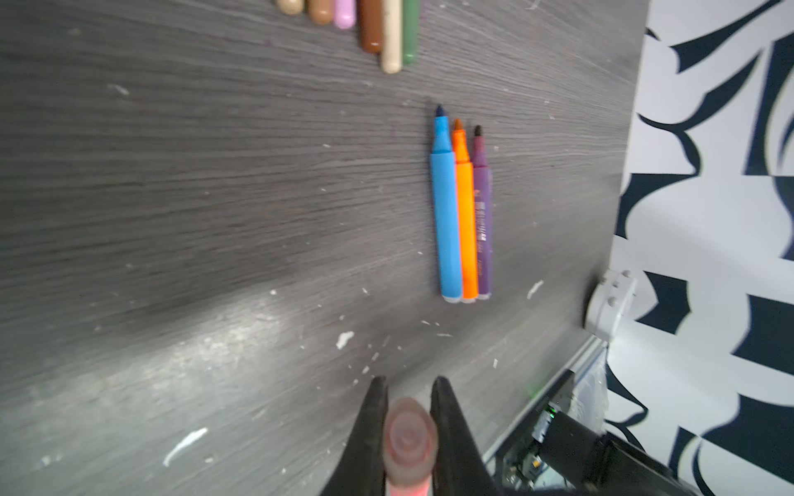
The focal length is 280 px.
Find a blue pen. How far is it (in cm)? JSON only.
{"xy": [442, 157], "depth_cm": 16.9}
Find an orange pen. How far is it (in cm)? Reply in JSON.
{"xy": [464, 168], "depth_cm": 17.8}
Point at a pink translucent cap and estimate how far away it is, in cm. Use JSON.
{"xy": [409, 426], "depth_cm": 7.0}
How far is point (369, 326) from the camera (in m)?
0.17
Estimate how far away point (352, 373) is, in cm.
16.5
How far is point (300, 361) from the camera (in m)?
0.14
